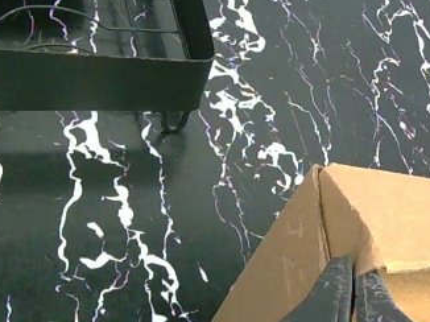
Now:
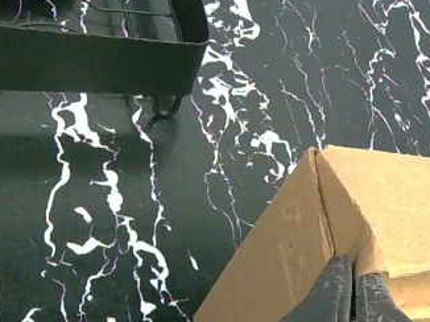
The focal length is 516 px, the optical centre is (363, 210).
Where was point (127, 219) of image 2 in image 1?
[137, 233]
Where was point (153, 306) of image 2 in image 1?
[164, 318]
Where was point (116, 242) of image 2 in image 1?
[127, 256]
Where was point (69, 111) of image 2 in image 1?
[80, 128]
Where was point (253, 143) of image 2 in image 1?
[260, 155]
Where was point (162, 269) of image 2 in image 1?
[173, 282]
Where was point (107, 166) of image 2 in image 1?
[118, 182]
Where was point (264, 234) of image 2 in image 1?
[271, 247]
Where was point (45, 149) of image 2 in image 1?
[58, 167]
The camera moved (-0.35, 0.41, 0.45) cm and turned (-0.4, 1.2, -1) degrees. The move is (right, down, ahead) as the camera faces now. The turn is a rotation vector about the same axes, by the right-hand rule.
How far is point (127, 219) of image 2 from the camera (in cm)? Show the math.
In image 1: (137, 233)
Lens distortion: small
Without the rotation = (137, 233) rotated by (0.4, -1.2, 1) degrees = (124, 226)
Shift in y = 226 - 219 = 7 px, too small to triangulate
Estimated depth ≈ 31.2 cm
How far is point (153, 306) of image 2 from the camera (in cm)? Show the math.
In image 1: (164, 318)
Lens distortion: small
Without the rotation = (164, 318) rotated by (0.4, -1.2, 1) degrees = (150, 312)
Shift in y = 312 - 306 = 6 px, too small to triangulate
Estimated depth ≈ 29.7 cm
